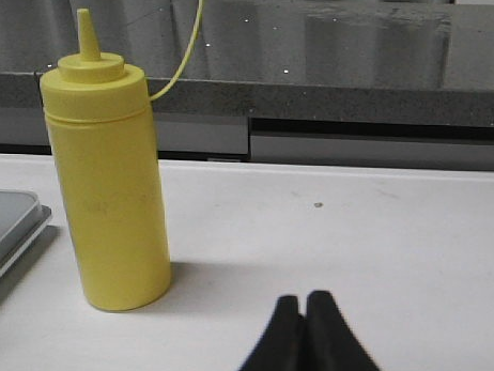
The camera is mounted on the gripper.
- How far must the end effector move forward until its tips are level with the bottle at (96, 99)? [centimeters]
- 20.3 cm.
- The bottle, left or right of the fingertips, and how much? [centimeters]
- Left 12.3 cm.
